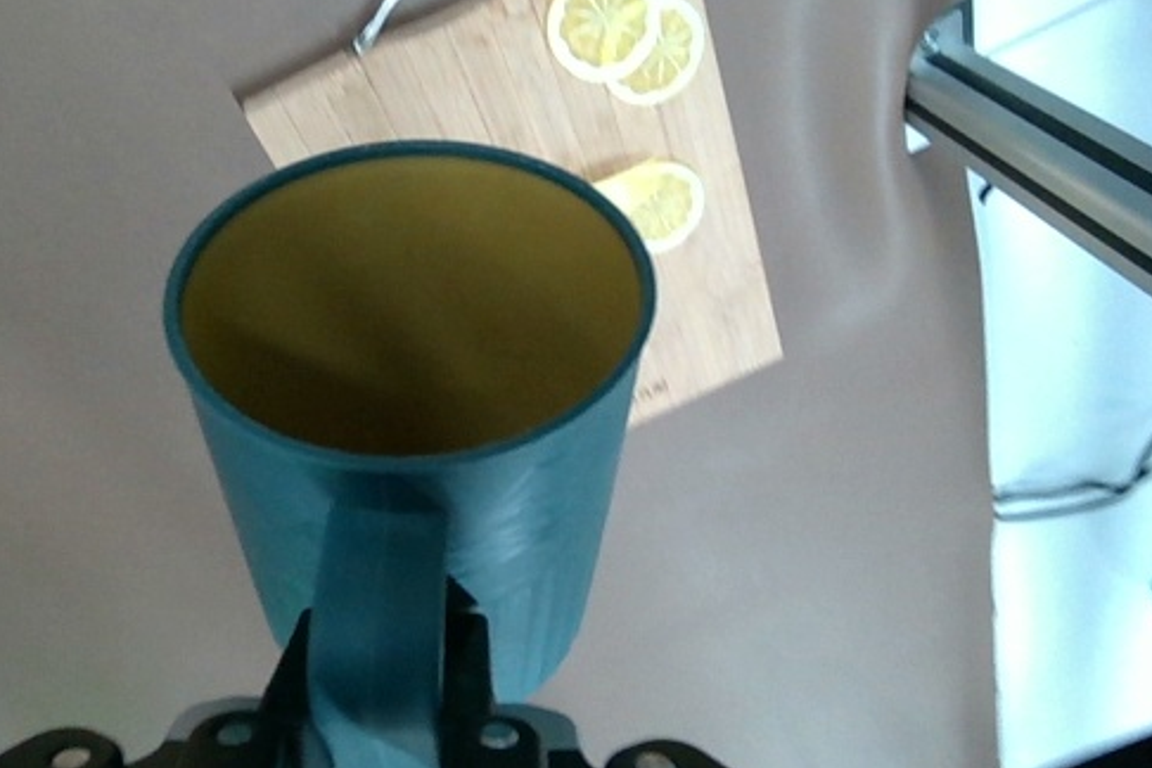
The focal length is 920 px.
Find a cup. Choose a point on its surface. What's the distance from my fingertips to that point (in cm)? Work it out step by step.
Where the fingertips would meet: pixel (390, 698), depth ≈ 16.4 cm
Cup: pixel (406, 323), depth ≈ 20.7 cm
Ahead = object depth - fingertip depth = 20.7 - 16.4 = 4.3 cm
Right of the fingertips ≈ 0.1 cm
Down from the fingertips ≈ -6.8 cm
Total distance = sqrt(ahead^2 + right^2 + down^2) = sqrt(4.3^2 + 0.1^2 + (-6.8)^2) = 8.0 cm
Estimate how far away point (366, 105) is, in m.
0.470
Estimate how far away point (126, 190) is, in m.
0.488
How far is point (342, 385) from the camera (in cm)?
21.0
